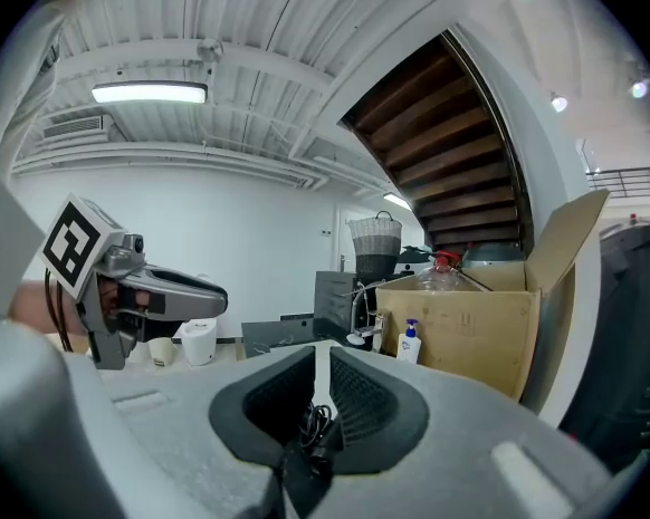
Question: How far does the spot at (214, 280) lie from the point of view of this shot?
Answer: 209.0 centimeters

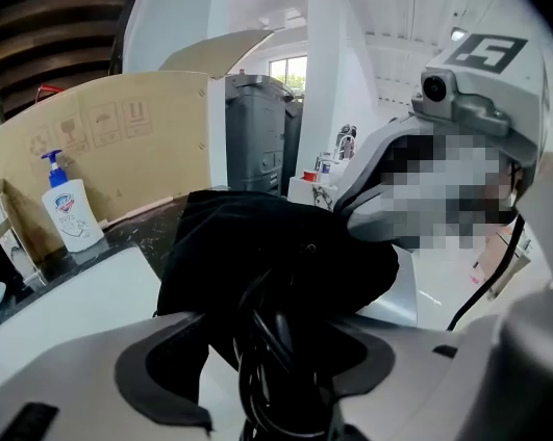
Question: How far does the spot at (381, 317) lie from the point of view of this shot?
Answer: 13.4 centimeters

